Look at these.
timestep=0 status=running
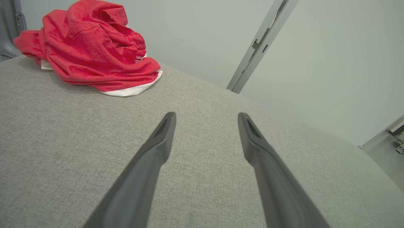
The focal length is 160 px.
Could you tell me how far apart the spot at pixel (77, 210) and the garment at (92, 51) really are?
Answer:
Approx. 0.212 meters.
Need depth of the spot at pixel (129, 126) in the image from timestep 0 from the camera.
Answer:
Approx. 0.223 meters.
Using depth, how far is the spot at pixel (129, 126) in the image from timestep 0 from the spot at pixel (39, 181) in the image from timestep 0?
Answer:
Approx. 0.109 meters.
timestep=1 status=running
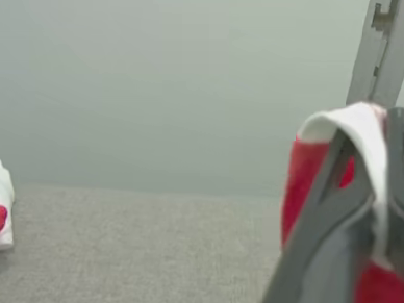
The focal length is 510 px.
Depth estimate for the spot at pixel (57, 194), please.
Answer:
Approx. 0.468 meters.
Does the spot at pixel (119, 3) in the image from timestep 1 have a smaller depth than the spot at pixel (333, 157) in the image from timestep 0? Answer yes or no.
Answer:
No.
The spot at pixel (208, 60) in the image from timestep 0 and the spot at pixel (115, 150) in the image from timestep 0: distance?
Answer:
Approx. 0.594 meters.
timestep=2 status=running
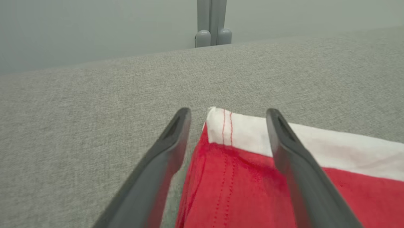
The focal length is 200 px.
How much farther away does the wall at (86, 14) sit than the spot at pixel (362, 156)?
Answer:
Approx. 0.277 meters.
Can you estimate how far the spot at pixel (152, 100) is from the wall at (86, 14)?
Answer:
Approx. 0.360 meters.
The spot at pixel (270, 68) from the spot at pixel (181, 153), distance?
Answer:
Approx. 0.162 meters.
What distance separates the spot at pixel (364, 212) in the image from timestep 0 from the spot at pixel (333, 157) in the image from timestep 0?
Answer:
Approx. 0.139 meters.
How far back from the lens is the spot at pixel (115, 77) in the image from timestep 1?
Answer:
Approx. 0.692 meters.
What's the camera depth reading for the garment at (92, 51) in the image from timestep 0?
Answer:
Approx. 0.229 meters.
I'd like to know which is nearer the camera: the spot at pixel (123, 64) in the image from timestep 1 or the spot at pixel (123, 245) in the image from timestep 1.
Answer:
The spot at pixel (123, 245) in the image from timestep 1.
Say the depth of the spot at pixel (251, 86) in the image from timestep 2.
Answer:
Approx. 0.183 meters.
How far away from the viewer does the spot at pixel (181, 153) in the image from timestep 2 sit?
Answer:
Approx. 0.089 meters.
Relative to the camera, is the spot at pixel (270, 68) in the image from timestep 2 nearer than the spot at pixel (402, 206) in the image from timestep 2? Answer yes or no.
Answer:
No.
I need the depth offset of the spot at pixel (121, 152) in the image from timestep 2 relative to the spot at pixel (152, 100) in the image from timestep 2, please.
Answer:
Approx. -0.033 meters.
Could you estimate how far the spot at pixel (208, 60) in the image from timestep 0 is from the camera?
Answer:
Approx. 0.699 meters.
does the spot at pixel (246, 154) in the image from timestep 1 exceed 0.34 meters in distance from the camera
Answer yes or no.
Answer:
Yes.
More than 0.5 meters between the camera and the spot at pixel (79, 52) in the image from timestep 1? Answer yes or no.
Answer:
Yes.
